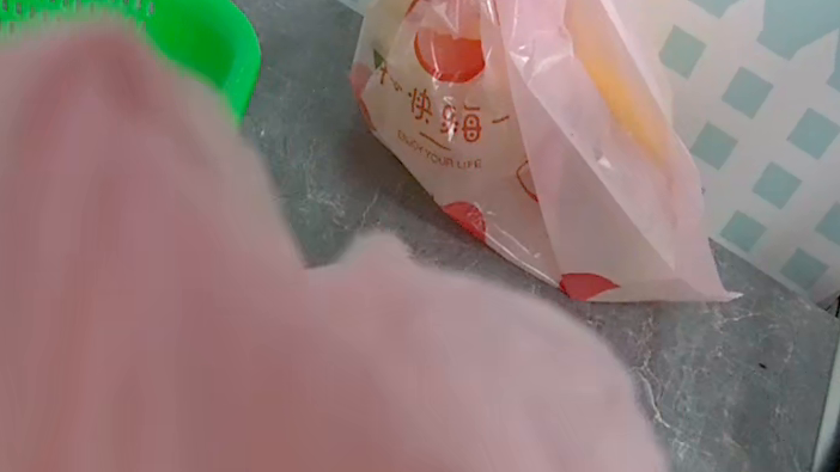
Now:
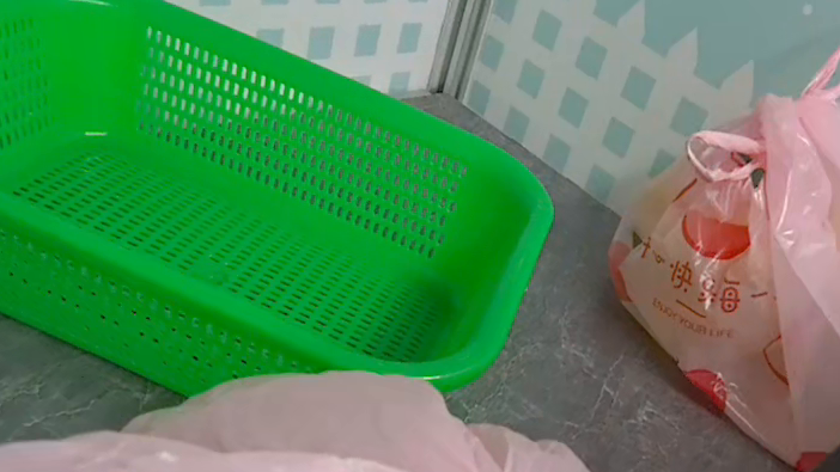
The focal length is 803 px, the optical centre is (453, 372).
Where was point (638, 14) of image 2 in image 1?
out of view
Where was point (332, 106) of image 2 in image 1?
out of view
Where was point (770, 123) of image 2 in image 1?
out of view
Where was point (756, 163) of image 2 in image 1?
out of view
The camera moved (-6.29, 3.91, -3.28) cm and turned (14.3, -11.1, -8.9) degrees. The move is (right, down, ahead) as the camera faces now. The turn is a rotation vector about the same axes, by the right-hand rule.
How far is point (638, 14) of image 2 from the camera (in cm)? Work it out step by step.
In image 1: out of view, so can't triangulate
Estimated depth ~ 76.7 cm
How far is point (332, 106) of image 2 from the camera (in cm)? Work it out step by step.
In image 1: out of view, so can't triangulate
Estimated depth ~ 56.4 cm
